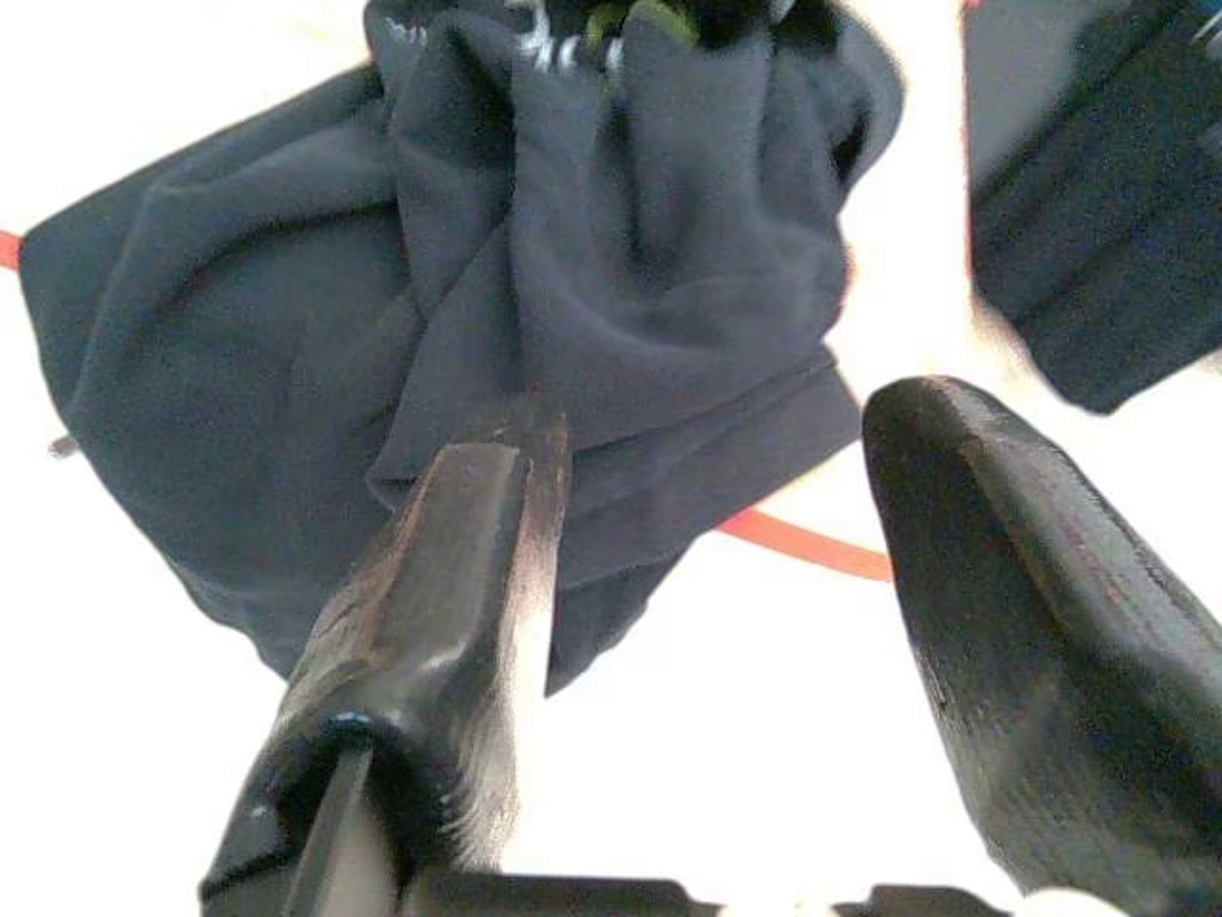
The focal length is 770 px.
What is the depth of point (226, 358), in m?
0.195
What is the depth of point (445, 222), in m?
0.184
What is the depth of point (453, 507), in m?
0.065
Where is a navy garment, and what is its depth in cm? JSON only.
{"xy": [592, 224], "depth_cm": 18.6}
